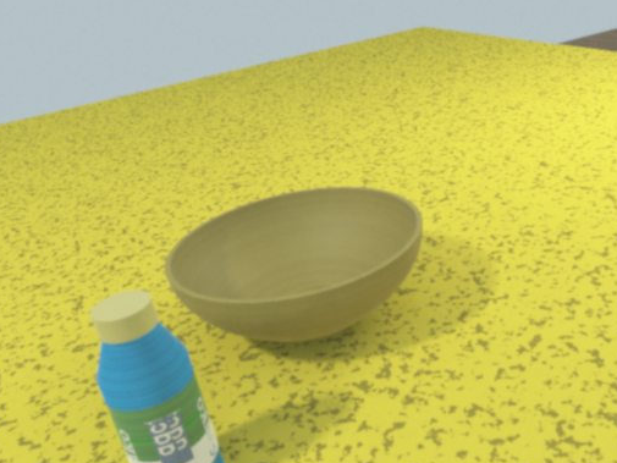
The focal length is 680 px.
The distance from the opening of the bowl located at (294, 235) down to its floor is 0.07 metres.
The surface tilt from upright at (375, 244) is 45 deg.
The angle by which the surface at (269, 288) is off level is 33 deg.
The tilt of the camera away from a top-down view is 67 deg.
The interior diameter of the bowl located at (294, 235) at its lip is 0.19 metres.
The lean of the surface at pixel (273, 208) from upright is 12 deg.
